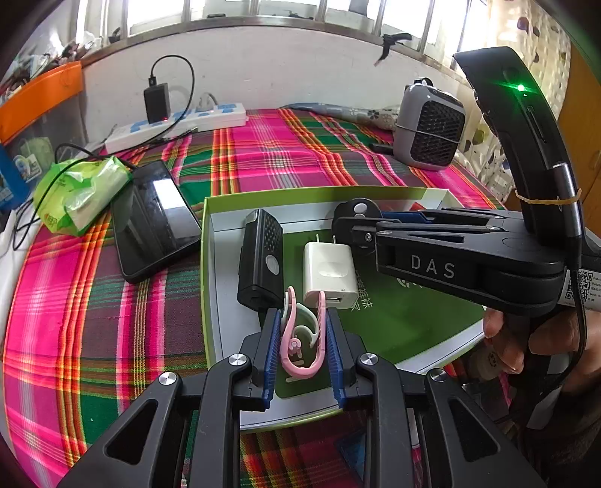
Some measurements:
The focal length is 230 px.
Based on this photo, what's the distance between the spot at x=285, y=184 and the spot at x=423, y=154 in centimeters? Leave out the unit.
21.1

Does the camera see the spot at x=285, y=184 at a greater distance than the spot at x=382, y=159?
no

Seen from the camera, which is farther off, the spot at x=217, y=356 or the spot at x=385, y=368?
spot at x=217, y=356

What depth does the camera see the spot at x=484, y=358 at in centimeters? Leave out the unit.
11.1

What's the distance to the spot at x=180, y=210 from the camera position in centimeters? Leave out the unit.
17.5

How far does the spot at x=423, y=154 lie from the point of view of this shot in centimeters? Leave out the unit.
27.5

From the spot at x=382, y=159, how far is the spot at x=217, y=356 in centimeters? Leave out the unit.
30.3

